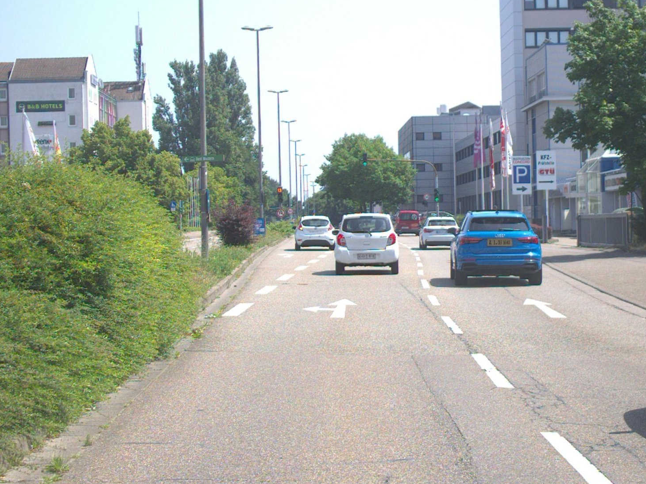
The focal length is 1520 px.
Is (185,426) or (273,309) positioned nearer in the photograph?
(185,426)

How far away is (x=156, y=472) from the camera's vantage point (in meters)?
8.93

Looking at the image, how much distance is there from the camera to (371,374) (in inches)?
568

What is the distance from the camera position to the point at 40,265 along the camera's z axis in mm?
11859

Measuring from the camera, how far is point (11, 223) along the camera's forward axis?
12072 mm

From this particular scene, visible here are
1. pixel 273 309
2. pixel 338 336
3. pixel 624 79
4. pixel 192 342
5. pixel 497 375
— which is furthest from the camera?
pixel 624 79

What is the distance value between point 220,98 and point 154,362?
892 inches

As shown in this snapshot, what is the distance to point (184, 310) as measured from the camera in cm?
1660

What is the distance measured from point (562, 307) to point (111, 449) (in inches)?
598

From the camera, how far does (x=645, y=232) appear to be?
51827 millimetres

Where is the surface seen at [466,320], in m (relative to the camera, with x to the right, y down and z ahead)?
(2.01, 1.10, 21.25)

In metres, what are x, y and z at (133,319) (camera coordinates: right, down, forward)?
(-1.56, 0.63, 12.50)

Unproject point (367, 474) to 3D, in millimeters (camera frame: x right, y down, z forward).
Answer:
(261, 1351, 8887)

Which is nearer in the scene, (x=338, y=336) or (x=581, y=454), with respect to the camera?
(x=581, y=454)

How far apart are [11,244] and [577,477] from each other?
5108 millimetres

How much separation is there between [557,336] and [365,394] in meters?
6.48

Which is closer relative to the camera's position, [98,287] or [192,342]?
[98,287]

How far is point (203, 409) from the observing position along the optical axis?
11.8m

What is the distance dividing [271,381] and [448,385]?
162cm

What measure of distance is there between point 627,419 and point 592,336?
7.45 metres

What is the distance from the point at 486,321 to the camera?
69.8ft

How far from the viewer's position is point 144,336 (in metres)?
12.9

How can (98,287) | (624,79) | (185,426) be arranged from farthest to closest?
(624,79)
(98,287)
(185,426)
